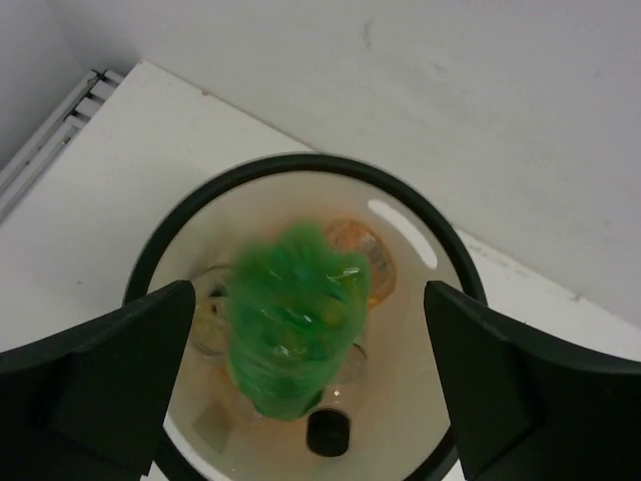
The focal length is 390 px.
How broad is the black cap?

Around 2.4 cm

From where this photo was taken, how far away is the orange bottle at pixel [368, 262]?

Around 25.4 cm

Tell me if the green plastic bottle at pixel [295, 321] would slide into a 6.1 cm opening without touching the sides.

No

